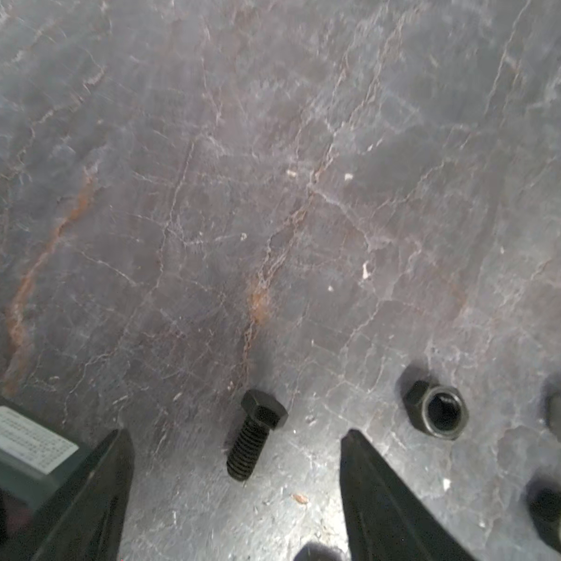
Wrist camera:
To find the black screw at <252, 437> in the image after spotting the black nut at <437, 410>, should I look right or left?
Left
One statement says the black nut at <437, 410> is right of the image centre; another says it is left. Which should be accepted, the first or the second?
The first
